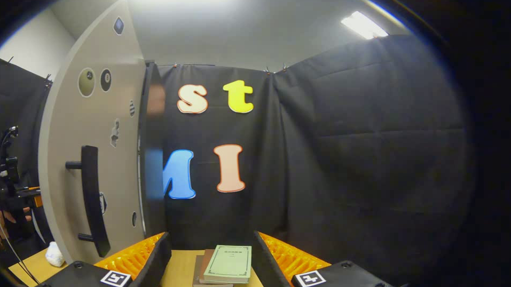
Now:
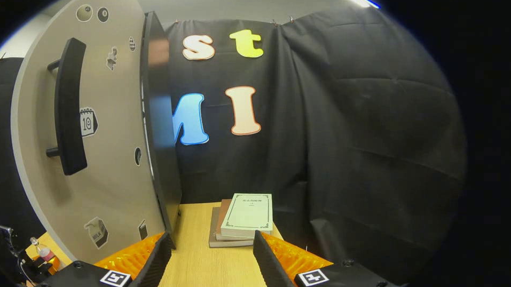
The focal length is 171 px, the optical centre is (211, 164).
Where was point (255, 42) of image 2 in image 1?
[246, 96]
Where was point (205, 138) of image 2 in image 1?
[192, 194]
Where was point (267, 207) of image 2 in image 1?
[246, 258]
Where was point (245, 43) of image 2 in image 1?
[237, 96]
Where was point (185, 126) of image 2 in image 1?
[174, 181]
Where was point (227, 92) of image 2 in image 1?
[216, 149]
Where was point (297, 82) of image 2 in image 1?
[282, 139]
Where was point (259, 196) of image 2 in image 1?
[240, 248]
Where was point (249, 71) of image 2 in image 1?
[238, 127]
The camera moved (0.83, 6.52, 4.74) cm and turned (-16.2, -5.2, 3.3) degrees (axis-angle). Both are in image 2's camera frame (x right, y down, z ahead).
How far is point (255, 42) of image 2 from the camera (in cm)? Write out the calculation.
Same point in image 1: (246, 96)
Lens distortion: too large to triangulate
Estimated depth ~ 71.8 cm
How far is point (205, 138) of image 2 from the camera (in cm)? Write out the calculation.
Same point in image 1: (192, 194)
Lens distortion: small
With the camera's turn undone = (192, 194) rotated by (16.2, 5.2, -3.3) degrees = (208, 146)
Parallax in y = 146 - 138 = 8 px, too small to triangulate
Estimated depth ~ 81.2 cm
